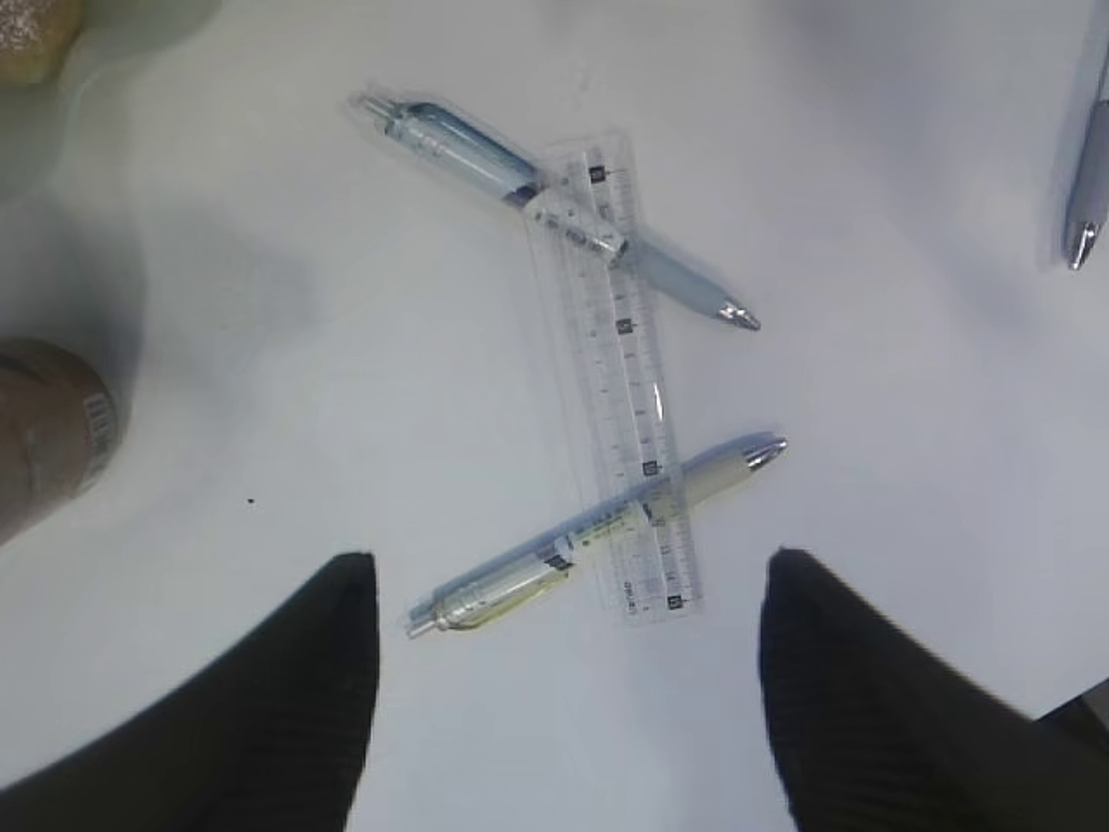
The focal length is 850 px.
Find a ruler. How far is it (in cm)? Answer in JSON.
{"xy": [648, 576], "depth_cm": 30.6}
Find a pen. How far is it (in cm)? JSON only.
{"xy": [421, 125], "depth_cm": 27.1}
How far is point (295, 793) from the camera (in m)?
0.09
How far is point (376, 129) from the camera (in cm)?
27.5
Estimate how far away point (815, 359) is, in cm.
29.8
